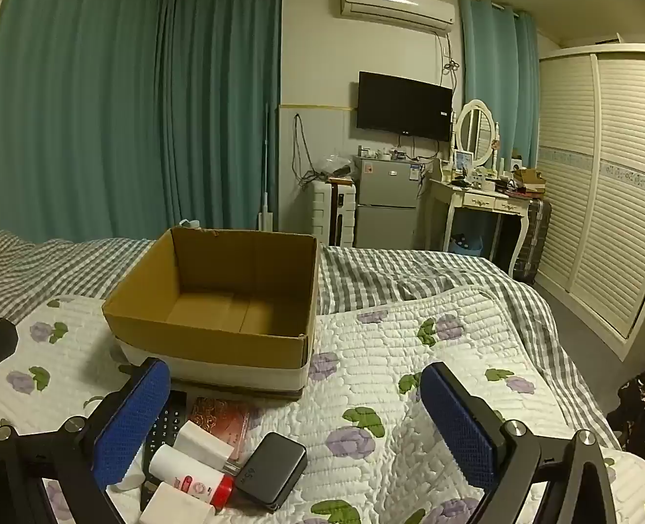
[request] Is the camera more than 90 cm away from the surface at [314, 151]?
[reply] yes
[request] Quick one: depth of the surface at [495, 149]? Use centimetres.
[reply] It's about 191.3 cm away.
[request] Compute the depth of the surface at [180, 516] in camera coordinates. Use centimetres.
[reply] About 15.0 cm.
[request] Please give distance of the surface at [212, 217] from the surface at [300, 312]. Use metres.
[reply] Straight line: 1.957 m.
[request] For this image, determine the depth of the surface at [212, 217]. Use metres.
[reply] 2.153 m, roughly.
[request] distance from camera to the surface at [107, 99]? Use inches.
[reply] Roughly 44.5 in.
